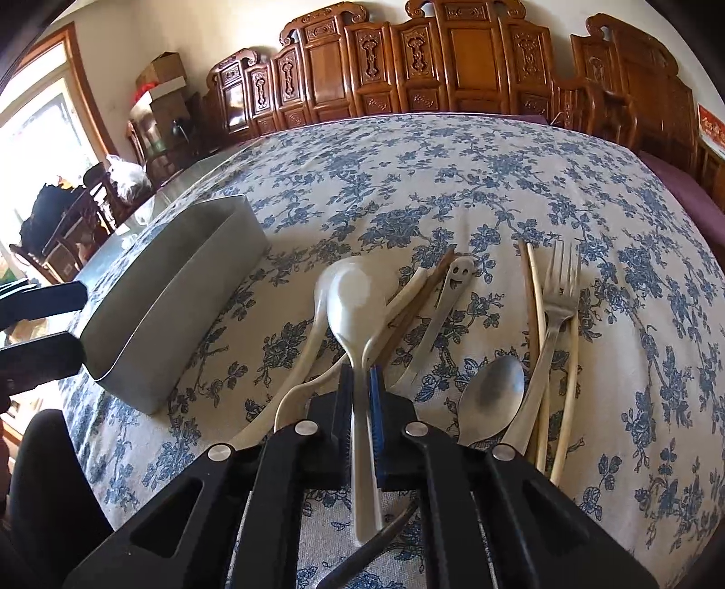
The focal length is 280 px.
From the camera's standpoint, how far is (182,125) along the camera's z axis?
4.155 ft

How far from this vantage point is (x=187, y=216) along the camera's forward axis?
0.267m

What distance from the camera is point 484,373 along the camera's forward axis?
5.30 inches

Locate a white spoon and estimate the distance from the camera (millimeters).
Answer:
[356,299], 135 millimeters

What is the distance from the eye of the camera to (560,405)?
0.111 meters

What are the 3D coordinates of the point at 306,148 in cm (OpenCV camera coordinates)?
(-10.6, -30.8, 47.8)

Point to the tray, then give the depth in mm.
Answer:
(181, 290), 172 mm

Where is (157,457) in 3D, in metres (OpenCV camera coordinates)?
(-0.142, 0.106, 0.134)

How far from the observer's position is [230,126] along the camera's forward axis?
1.430m

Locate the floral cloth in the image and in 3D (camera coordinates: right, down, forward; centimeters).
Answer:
[453,181], at (10.1, -13.4, 27.0)

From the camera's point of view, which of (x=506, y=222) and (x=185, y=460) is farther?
(x=506, y=222)

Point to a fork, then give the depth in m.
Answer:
[560,295], 0.150 m

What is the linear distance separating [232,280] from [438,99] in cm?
120.0

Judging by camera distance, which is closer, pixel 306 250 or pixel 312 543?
pixel 312 543

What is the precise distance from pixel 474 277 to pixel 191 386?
0.214 metres

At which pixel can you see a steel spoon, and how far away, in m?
(494,394), 0.125 m

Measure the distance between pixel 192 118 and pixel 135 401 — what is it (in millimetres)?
2198

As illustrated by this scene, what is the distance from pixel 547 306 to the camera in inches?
5.80

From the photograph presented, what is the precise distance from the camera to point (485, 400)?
0.410ft

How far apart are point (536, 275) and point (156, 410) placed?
0.291 meters

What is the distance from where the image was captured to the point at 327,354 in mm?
165

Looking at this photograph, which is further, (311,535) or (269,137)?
(269,137)
